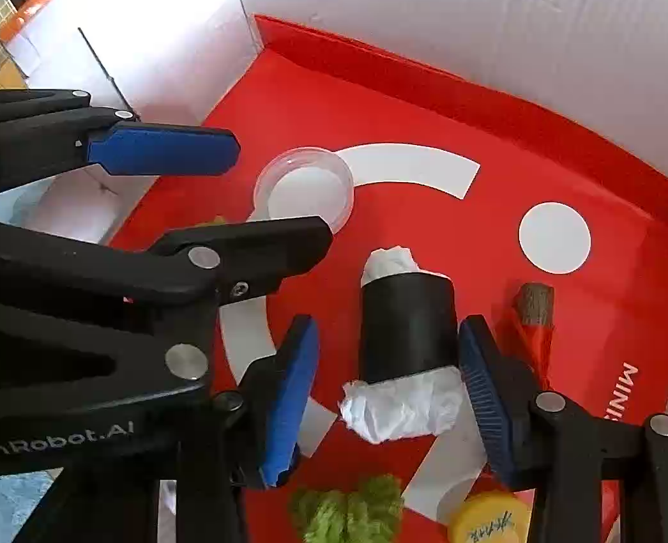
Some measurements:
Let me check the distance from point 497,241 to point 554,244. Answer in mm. The segment joining point 497,241 and point 554,244 has a length of 26 mm.
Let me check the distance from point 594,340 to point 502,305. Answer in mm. The segment joining point 594,340 and point 502,305 has a length of 44 mm.
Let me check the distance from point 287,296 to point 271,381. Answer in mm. The segment joining point 287,296 and point 271,381 has a length of 67 mm.
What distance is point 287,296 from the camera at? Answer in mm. Seen from the camera, point 287,296 lies at a depth of 153 mm.
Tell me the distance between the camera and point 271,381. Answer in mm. Point 271,381 has a depth from the camera of 88 mm.
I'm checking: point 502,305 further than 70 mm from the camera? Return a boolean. True
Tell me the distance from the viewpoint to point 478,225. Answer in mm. The estimated depth of point 478,225 from the camera is 154 mm.
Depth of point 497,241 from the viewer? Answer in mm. The range from the camera to point 497,241 is 151 mm.
